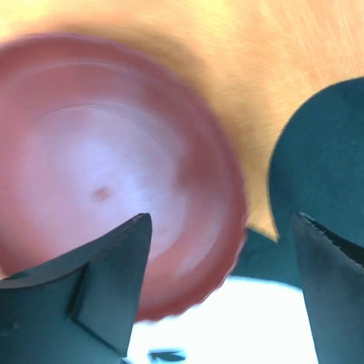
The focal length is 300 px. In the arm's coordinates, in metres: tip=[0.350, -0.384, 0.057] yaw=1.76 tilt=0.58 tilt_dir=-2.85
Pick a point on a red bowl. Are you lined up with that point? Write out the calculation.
Red bowl: at (101, 183)
Where the gripper would land: (224, 199)
Gap right in the image ≈ -0.077 m
Gap up in the image ≈ 0.009 m
Image right, in the arm's axes = (cos(yaw), sin(yaw)) = (cos(1.76), sin(1.76)) = (-0.188, 0.982)
Image up, in the arm's axes = (-sin(yaw), cos(yaw)) = (-0.982, -0.188)
Move = gap right × image right + gap up × image up = -0.077 × (-0.188, 0.982) + 0.009 × (-0.982, -0.188) = (0.006, -0.077) m
Goal = tip + move = (0.350, -0.384) + (0.006, -0.077) = (0.356, -0.461) m
Length of the move = √(0.006² + (-0.077)²) = 0.077 m
Lined up (within 0.02 m)? 0.077 ≥ 0.02, so no
